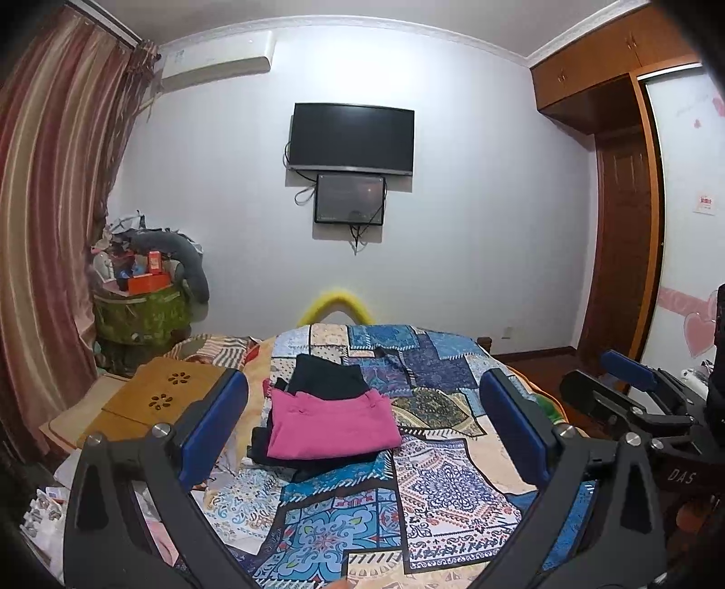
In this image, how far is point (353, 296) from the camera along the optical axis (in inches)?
67.46

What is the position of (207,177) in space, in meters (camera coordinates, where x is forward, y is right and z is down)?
(1.443, -0.981, -0.720)

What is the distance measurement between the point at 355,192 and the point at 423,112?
2.407 feet

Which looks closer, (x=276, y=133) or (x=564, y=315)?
(x=276, y=133)

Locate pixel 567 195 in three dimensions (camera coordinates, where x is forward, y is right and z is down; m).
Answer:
(1.714, 1.654, -0.784)

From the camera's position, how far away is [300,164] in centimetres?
143.8

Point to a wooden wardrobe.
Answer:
(621,226)

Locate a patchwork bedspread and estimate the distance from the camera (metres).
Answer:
[434, 480], 0.354 metres

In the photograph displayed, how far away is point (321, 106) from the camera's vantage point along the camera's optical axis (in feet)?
4.470

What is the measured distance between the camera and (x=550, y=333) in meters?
1.990

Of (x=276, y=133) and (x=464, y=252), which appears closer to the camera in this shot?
(x=276, y=133)

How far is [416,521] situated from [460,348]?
0.706 meters

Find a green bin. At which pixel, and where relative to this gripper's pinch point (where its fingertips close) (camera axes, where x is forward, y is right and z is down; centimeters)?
(141, 313), offset (99.9, -118.2, 7.8)

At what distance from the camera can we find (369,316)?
1749mm

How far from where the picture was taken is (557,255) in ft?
5.971

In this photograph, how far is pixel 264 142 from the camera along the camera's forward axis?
1.440 meters

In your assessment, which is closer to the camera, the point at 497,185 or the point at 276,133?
the point at 276,133

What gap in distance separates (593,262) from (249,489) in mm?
2680

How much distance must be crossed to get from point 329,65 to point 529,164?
1.553 m

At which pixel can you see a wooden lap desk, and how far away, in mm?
(154, 394), 590 mm

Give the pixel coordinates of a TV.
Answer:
(350, 139)

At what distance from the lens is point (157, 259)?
1.224 m
